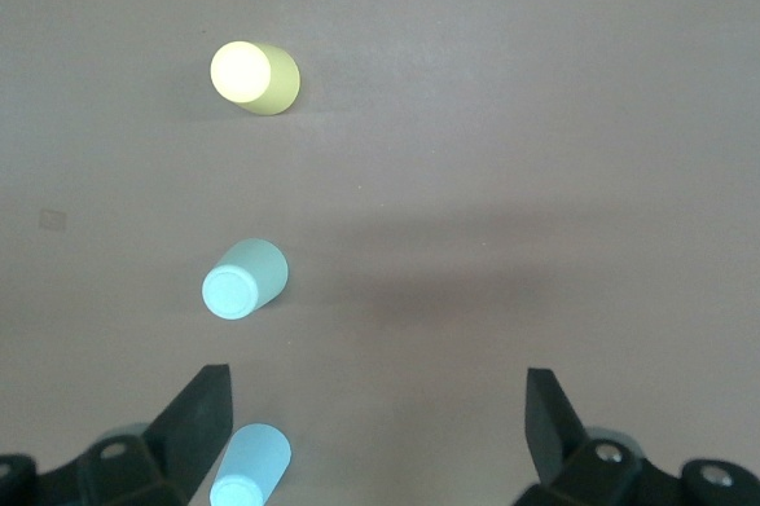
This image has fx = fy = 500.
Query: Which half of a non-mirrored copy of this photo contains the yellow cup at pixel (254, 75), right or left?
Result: left
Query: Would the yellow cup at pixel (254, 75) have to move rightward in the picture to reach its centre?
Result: yes
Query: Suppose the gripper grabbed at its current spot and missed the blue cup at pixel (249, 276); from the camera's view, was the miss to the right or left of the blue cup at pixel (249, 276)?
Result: right
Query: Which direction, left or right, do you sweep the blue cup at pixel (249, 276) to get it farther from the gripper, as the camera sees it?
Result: left
